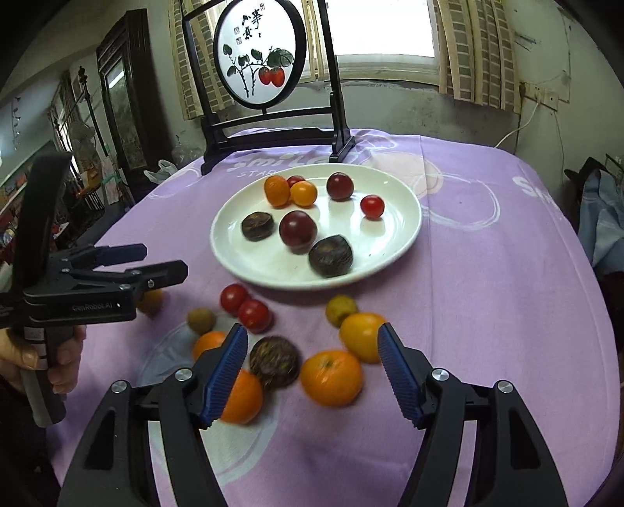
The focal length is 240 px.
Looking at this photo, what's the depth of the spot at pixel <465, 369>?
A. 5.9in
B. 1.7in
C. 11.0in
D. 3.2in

A.

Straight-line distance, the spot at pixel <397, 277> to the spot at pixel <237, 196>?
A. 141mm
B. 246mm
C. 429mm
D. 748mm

B.

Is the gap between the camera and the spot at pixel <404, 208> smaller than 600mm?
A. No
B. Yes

B.

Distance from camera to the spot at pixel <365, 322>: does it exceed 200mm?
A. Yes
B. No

B.

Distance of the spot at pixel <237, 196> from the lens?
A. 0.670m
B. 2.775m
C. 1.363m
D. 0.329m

D.

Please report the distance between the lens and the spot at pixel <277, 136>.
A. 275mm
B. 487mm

B.

